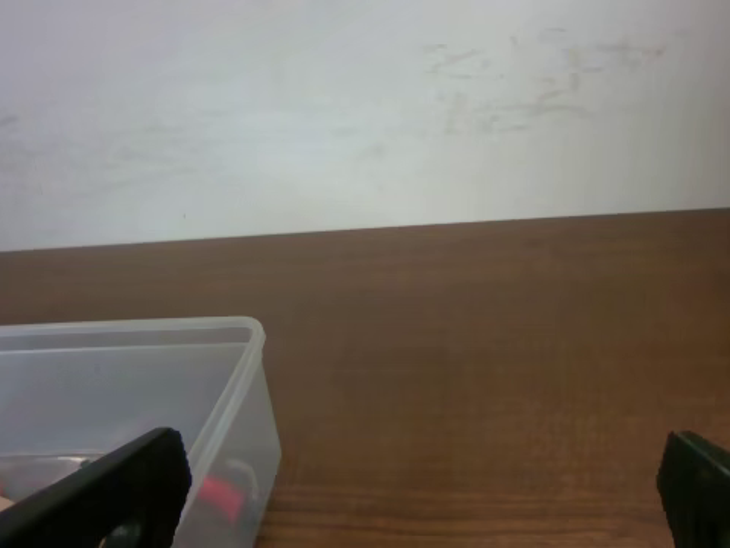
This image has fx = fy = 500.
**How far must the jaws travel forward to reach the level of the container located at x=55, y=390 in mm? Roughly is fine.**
179

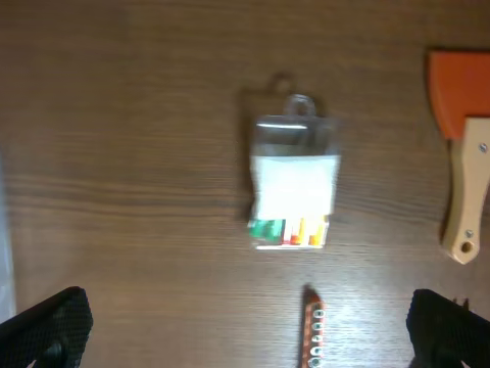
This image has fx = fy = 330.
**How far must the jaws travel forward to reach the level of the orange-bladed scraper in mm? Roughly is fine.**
216

